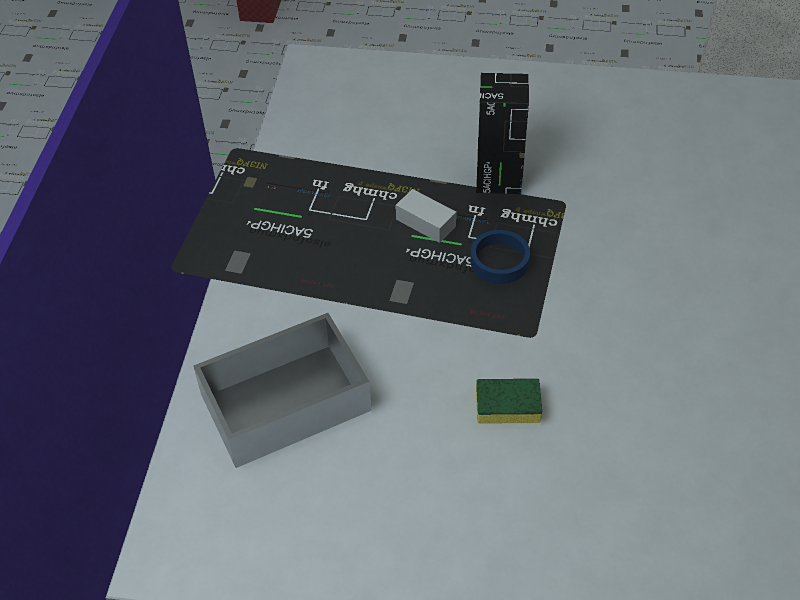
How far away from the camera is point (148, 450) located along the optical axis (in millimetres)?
2173

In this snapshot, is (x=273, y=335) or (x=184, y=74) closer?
(x=273, y=335)

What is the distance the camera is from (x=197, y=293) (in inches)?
94.51

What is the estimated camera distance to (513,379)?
5.189ft

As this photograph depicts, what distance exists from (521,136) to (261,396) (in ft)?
1.878

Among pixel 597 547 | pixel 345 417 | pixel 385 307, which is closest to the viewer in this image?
pixel 597 547

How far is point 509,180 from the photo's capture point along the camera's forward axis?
1832 mm

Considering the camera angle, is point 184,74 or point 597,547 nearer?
point 597,547

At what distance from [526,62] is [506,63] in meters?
0.037

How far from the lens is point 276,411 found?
1.587m

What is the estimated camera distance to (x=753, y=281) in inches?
67.86

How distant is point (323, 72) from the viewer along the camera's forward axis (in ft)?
6.787

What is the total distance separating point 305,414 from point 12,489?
0.440 m

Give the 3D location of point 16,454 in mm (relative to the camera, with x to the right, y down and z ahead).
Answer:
(-542, 218, 1591)

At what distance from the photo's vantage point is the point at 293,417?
151.0 centimetres

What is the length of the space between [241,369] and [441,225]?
0.398 meters

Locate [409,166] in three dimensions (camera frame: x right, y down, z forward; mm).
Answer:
(16, -226, 1904)

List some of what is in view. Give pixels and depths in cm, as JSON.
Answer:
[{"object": "bin", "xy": [281, 387], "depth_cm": 161.3}, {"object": "block", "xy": [426, 215], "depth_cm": 178.1}]
